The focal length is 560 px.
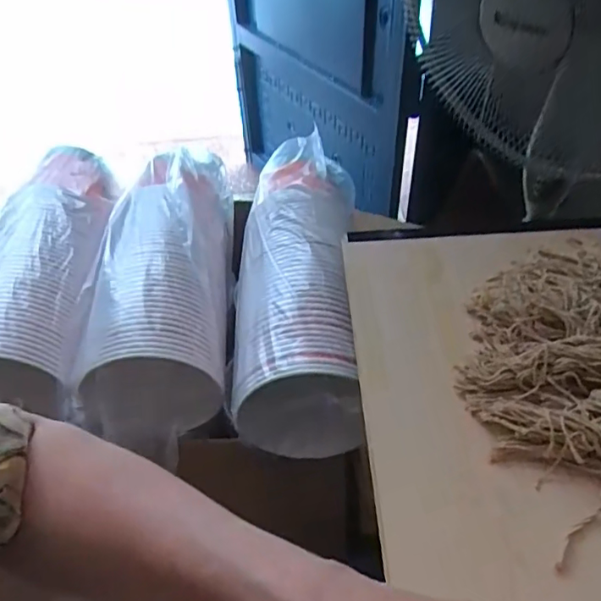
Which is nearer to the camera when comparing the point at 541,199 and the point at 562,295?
the point at 562,295

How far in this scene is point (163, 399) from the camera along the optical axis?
651 mm

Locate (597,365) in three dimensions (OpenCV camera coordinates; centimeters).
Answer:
(25.2, 5.5, 47.3)

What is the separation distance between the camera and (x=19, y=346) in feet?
2.094

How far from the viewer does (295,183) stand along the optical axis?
32.76 inches

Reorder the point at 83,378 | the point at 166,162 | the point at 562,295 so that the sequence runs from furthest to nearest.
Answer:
the point at 166,162
the point at 83,378
the point at 562,295

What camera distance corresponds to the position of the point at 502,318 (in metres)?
0.540

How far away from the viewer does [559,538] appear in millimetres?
408

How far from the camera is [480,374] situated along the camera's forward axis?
1.639 ft

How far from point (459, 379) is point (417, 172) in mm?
964

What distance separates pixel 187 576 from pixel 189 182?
0.658 meters

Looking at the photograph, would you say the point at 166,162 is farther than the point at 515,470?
Yes

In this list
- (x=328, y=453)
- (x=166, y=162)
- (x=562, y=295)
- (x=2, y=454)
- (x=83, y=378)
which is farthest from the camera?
(x=166, y=162)

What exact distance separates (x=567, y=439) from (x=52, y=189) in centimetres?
75.0

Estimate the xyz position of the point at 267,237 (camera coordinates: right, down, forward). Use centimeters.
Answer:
(-4.4, -8.3, 73.4)

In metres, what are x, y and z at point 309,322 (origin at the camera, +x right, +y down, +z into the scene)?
(0.010, 0.024, 0.628)

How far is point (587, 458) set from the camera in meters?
0.440

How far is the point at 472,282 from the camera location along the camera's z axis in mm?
588

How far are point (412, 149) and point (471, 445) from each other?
101.9cm

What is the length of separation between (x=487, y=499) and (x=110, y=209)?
66.2cm

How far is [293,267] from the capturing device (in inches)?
27.19

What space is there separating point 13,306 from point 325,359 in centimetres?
37.8
